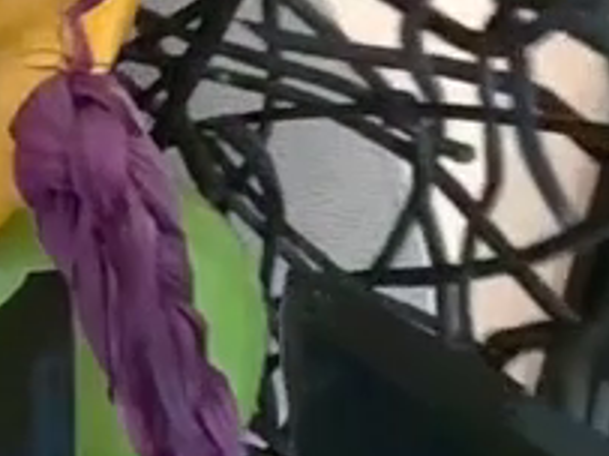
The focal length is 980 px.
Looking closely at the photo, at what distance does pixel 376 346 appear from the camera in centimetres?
9.1

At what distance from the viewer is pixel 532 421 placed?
7.9 cm

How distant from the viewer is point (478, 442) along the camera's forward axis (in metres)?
0.074

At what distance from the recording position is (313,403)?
9.9cm

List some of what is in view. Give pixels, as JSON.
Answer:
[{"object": "purple leafy strip", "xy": [148, 352]}]

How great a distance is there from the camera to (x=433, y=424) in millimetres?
77

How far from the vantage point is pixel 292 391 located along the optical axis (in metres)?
0.105

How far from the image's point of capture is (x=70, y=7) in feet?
0.389
